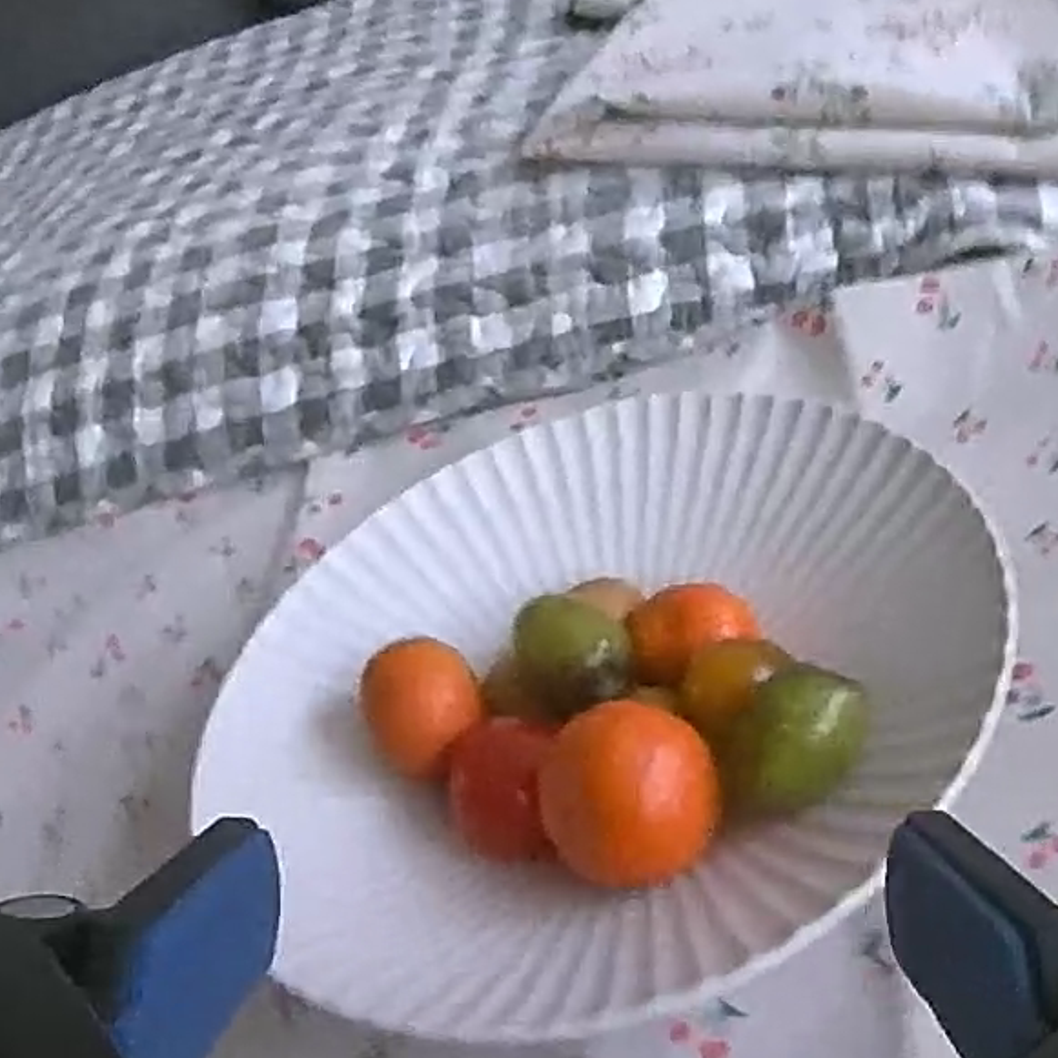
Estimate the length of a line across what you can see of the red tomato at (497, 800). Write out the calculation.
Physical size ≈ 3.5 cm
Opposite edges: (497, 860), (499, 718)
Apparent size = sqrt((499 - 497)^2 + (860 - 718)^2) = 142 px
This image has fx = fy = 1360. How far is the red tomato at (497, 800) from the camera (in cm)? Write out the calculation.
Depth = focal length * physical size / apparent size = 1360 * 3.5 / 142 = 33.5 cm
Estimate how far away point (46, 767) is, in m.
0.45
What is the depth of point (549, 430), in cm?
41.9
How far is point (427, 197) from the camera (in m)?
0.56
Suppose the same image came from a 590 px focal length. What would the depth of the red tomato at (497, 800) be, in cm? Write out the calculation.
Depth = focal length * physical size / apparent size = 590 * 3.5 / 142 = 14.5 cm
